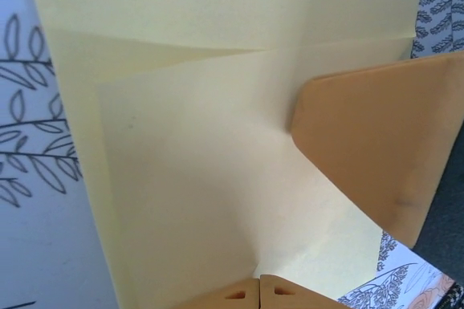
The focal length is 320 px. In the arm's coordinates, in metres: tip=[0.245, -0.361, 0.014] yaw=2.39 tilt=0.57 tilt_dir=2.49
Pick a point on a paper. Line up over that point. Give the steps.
Paper: pixel (198, 14)
Where the gripper would land: (252, 284)
Error right in the picture ≈ -0.011 m
Error up in the picture ≈ 0.073 m
Picture right, in the arm's axes = (cos(yaw), sin(yaw)) = (cos(2.39), sin(2.39)) = (-0.731, 0.683)
Picture up, in the arm's axes = (-sin(yaw), cos(yaw)) = (-0.683, -0.731)
Move = error right * picture right + error up * picture up = -0.011 * (-0.731, 0.683) + 0.073 * (-0.683, -0.731) = (-0.042, -0.061) m
Goal = tip + move = (0.245, -0.361) + (-0.042, -0.061) = (0.203, -0.422) m
Length of the move = sqrt((-0.042)^2 + (-0.061)^2) = 0.074 m
Lined up to begin with (within 0.02 m)? 0.074 >= 0.02, so no
